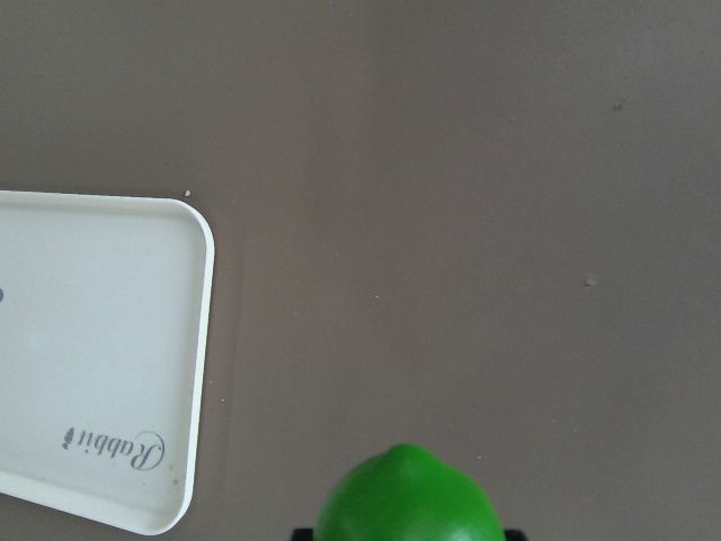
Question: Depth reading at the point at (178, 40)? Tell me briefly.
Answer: I'd say 36.2 centimetres.

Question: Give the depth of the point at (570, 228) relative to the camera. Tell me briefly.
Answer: It's 28.0 centimetres away.

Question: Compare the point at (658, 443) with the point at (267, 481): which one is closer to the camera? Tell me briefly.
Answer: The point at (658, 443) is nearer the lens.

